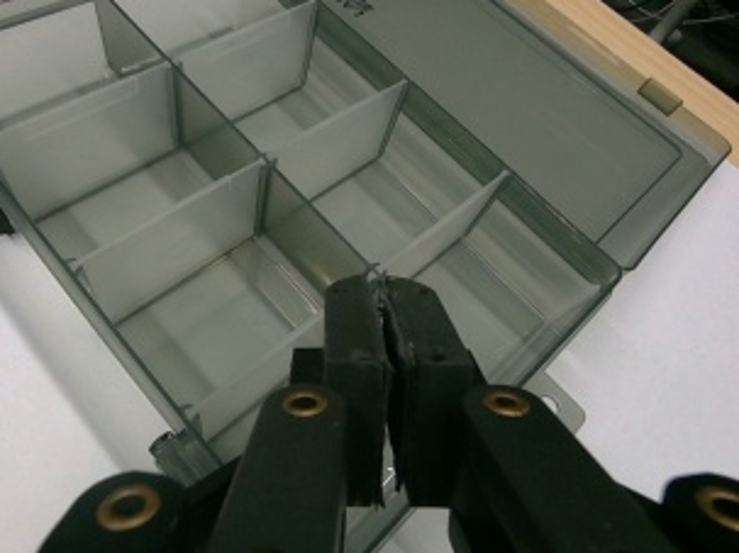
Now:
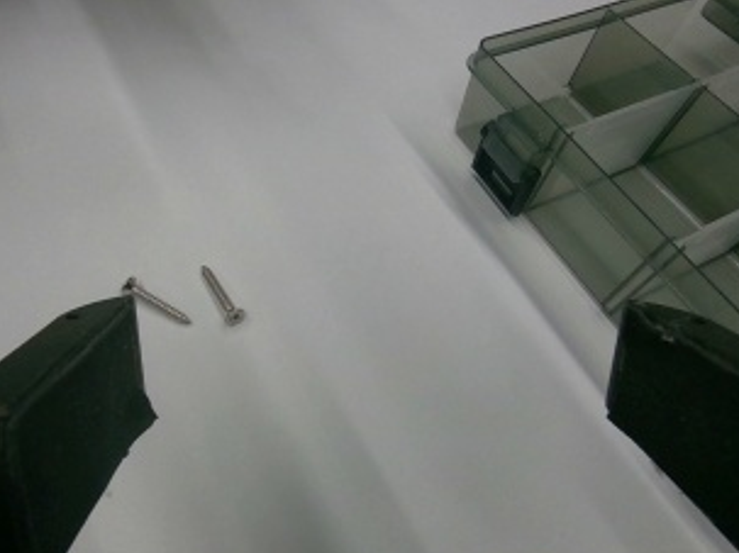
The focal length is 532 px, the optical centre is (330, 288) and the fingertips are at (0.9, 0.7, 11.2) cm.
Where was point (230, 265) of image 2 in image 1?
out of view
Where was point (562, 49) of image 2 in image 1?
[55, 31]
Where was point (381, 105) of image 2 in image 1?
out of view
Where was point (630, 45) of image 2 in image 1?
[119, 22]
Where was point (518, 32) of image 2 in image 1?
out of view
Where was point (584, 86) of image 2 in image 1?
[122, 65]
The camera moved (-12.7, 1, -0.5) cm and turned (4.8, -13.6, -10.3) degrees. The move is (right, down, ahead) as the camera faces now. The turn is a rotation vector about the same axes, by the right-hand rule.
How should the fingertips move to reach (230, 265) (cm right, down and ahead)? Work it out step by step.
In image 1: out of view, so can't triangulate
Depth by eye ≈ 18.3 cm
Right of the camera = (x - centre x) · depth / focal length = (230 - 330) · 18.3 / 532 = -3.4 cm
Down from the camera = (y - centre y) · depth / focal length = (265 - 288) · 18.3 / 532 = -0.8 cm
From the fingertips = (right, down, depth) - fingertips = (-3.4, -0.8, 18.3) - (0.9, 0.7, 11.2) = (-4.3, -1.5, 7.1) cm
Would closing now pinch that exact spot? no
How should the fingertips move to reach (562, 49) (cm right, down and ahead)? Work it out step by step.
In image 1: (55, 31)
Lens distortion: small
With the camera's turn undone = (55, 31) rotated by (-4.8, 13.6, 10.3) degrees = (246, 72)
Disparity in x = 246 - 562 = -316 px
Pixels from centre = 246 - 330 = -84 px
Depth = (focal length · move right - pixels from centre · move ahead) / disparity = (532 · (-12.7) - (-84) · (-0.5)) / (-316) = (-6756.4 - 42) / (-316) = -6798.4 / (-316) = 21.5 cm
Right of the camera = (x - centre x) · depth / focal length = (562 - 330) · 21.5 / 532 = 9.4 cm
Down from the camera = (y - centre y) · depth / focal length = (49 - 288) · 21.5 / 532 = -9.7 cm
From the fingertips = (right, down, depth) - fingertips = (9.4, -9.7, 21.5) - (0.9, 0.7, 11.2) = (8.5, -10.4, 10.3) cm
Would closing now pinch that exact spot? no
